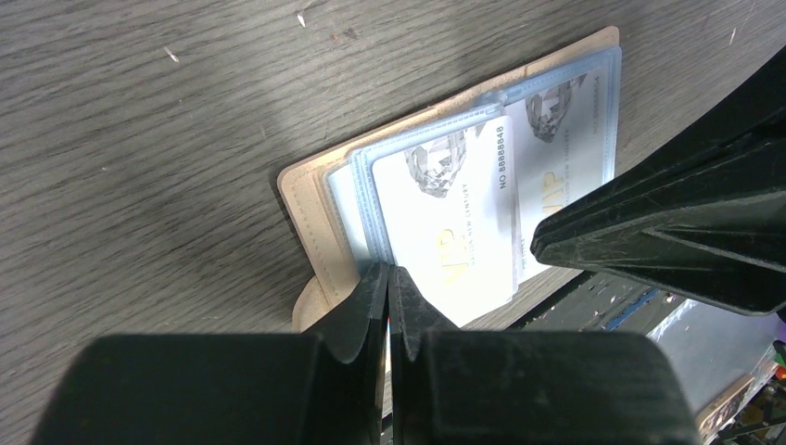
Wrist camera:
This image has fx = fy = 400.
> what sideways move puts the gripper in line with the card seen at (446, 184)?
2.3 cm to the right
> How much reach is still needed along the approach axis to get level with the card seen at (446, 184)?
2.4 cm
